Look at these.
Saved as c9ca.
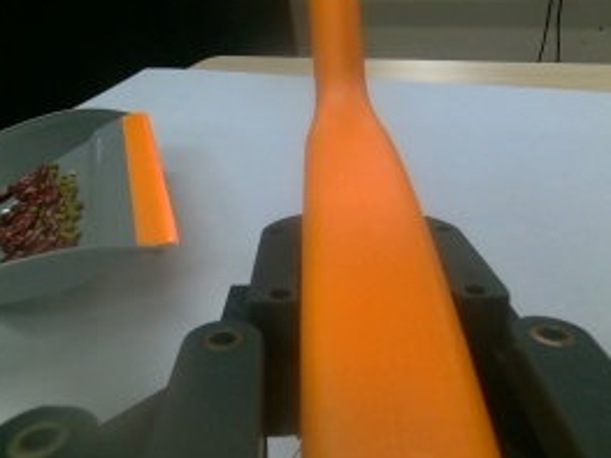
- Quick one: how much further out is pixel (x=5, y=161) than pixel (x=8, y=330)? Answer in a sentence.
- The additional distance from the camera to pixel (x=5, y=161), beyond pixel (x=8, y=330), is 10.2 cm.
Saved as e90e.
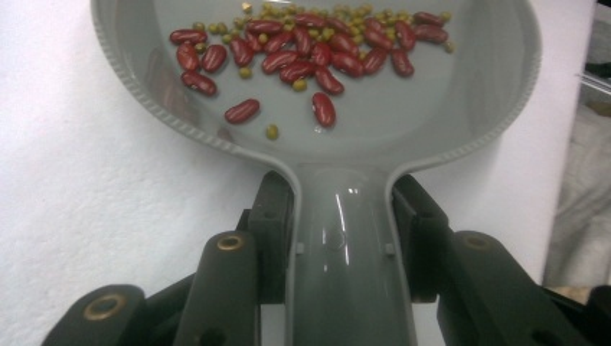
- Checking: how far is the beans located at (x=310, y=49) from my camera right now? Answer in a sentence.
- The distance between the lens and the beans located at (x=310, y=49) is 16.7 cm.
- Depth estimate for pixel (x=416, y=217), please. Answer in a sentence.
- Pixel (x=416, y=217) lies at roughly 7.4 cm from the camera.
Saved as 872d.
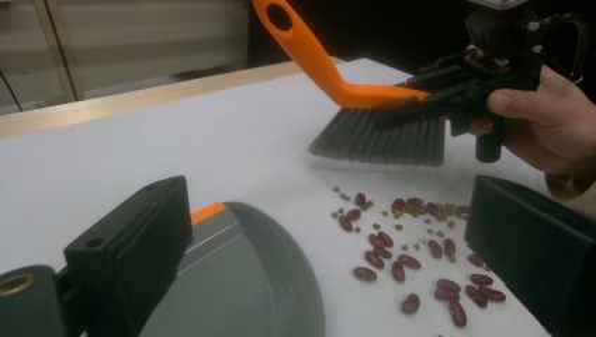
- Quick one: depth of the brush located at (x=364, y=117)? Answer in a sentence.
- From the lens, the brush located at (x=364, y=117) is about 29.8 cm away.
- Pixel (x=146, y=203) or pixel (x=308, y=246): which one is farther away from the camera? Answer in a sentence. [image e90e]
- Comparing pixel (x=308, y=246) and pixel (x=146, y=203), the more distant object is pixel (x=146, y=203).
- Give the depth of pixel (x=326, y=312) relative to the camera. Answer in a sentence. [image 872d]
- The distance between the camera and pixel (x=326, y=312) comes out to 19.0 cm.
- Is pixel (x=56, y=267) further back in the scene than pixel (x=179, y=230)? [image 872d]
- yes
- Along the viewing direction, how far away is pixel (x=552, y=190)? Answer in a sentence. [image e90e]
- Seen from the camera, pixel (x=552, y=190) lies at a depth of 13.4 cm.
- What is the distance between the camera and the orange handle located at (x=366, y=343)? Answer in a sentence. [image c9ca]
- The camera sees the orange handle located at (x=366, y=343) at a depth of 7.3 cm.
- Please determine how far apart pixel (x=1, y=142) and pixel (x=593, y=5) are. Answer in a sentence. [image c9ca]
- In the real scene, pixel (x=1, y=142) and pixel (x=593, y=5) are separated by 134.2 cm, point to point.
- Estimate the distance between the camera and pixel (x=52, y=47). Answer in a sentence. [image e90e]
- The distance between the lens and pixel (x=52, y=47) is 13.7 cm.
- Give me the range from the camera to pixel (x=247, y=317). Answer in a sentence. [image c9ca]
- The distance from the camera to pixel (x=247, y=317) is 8.2 cm.
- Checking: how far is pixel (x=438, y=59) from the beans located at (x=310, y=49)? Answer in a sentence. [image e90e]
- The beans located at (x=310, y=49) lie at a distance from pixel (x=438, y=59) of about 6.9 cm.
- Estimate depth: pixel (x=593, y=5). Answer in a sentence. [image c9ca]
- Pixel (x=593, y=5) lies at roughly 121.0 cm from the camera.
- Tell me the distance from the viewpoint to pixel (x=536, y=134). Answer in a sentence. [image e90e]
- The range from the camera to pixel (x=536, y=134) is 14.6 cm.
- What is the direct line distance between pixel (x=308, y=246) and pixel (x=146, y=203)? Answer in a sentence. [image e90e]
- The distance from pixel (x=308, y=246) to pixel (x=146, y=203) is 6.6 cm.
